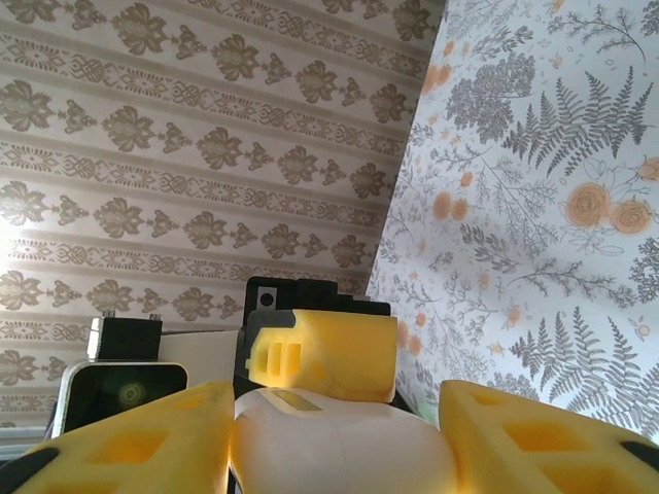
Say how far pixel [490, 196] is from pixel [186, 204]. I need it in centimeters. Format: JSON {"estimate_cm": 47.2}
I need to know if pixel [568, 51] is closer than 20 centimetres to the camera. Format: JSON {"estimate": false}
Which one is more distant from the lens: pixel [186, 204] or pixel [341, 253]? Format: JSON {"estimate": "pixel [341, 253]"}
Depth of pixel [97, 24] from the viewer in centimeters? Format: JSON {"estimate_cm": 55.4}
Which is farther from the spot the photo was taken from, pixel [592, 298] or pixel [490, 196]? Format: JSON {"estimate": "pixel [490, 196]"}
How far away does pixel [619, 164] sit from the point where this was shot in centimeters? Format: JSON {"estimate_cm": 33.8}
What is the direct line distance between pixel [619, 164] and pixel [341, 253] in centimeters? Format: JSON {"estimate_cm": 50.9}
